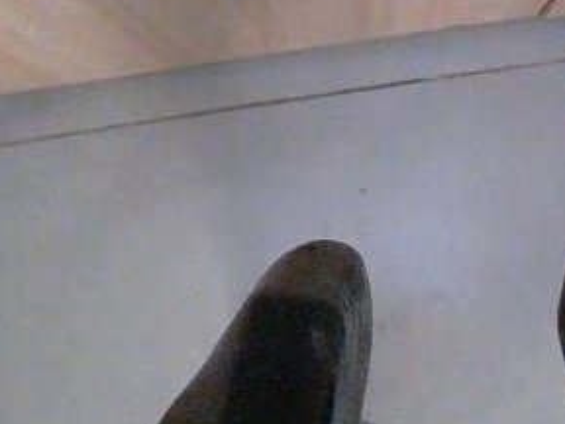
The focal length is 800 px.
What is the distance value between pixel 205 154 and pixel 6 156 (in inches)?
5.77

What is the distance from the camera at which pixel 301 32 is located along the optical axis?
54.6 centimetres

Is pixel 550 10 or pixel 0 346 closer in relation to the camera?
pixel 550 10

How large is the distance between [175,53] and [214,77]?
0.058m

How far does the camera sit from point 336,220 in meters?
0.623

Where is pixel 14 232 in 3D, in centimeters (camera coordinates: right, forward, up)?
(-19.9, 64.0, -1.6)

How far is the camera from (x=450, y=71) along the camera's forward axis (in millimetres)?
613

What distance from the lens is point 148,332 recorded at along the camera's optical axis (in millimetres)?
638

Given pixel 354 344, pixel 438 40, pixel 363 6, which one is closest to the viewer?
pixel 354 344

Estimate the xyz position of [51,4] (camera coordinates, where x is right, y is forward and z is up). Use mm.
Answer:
(-113, 420, 103)

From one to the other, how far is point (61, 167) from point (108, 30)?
0.593ft

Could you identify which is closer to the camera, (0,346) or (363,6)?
(363,6)

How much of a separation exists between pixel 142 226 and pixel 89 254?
0.045 meters

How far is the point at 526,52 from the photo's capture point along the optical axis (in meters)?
0.608

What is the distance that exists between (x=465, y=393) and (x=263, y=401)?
591 millimetres

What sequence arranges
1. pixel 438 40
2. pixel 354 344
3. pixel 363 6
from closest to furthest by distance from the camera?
pixel 354 344 < pixel 363 6 < pixel 438 40

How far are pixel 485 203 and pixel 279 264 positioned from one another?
0.545m

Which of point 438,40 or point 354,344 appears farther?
point 438,40

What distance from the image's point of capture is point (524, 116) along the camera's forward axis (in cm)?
61.1

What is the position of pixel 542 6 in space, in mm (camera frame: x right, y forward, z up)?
(185, 550, 148)

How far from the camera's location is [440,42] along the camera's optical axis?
0.612m

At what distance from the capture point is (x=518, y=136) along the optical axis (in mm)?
612

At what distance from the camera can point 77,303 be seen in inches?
25.23
